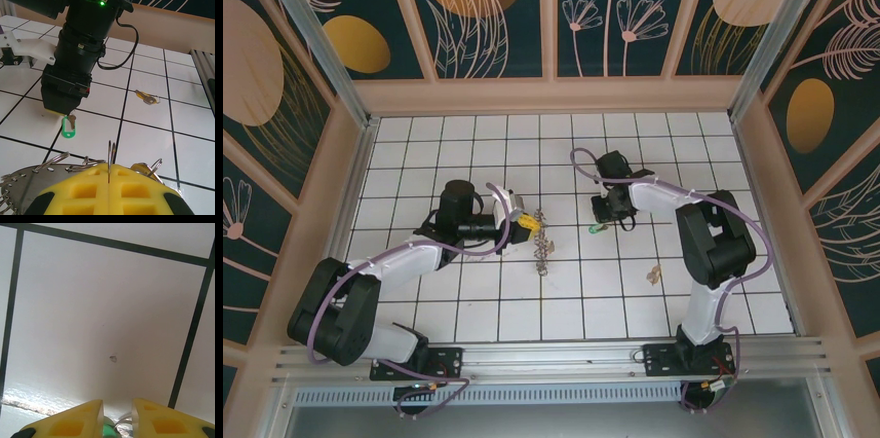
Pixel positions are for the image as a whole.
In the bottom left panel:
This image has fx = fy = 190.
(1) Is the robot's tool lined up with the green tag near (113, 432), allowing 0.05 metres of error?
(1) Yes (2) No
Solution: (1) Yes
